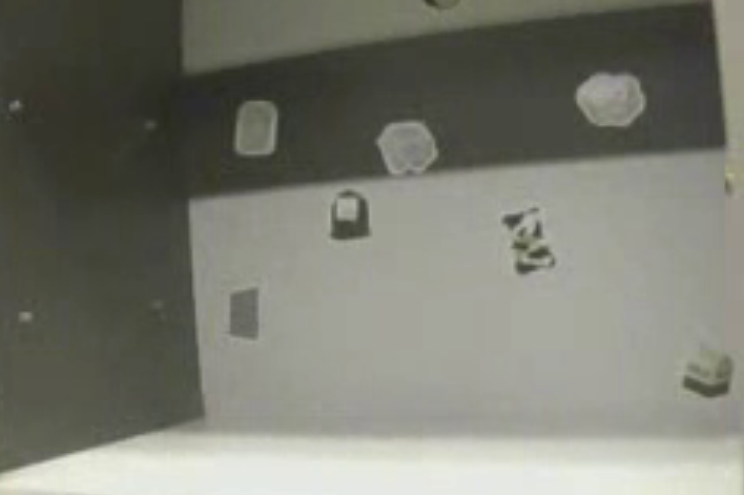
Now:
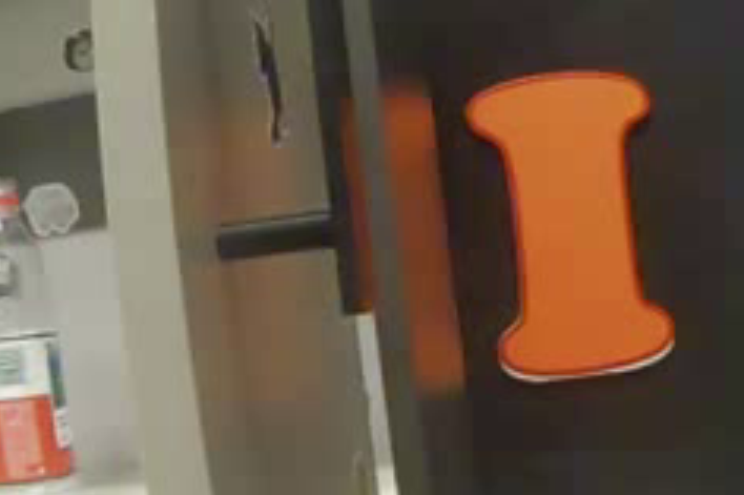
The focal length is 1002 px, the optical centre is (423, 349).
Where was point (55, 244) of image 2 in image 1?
[410, 182]
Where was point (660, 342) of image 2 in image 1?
out of view
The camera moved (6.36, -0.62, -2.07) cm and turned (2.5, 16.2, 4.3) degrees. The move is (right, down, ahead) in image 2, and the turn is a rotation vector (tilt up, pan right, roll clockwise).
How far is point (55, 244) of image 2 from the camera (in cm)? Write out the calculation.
Match in image 1: (410, 182)
Lens distortion: too large to triangulate
Depth ≈ 76.7 cm
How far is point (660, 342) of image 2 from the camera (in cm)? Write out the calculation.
Match in image 1: out of view, so can't triangulate
Depth ≈ 87.5 cm
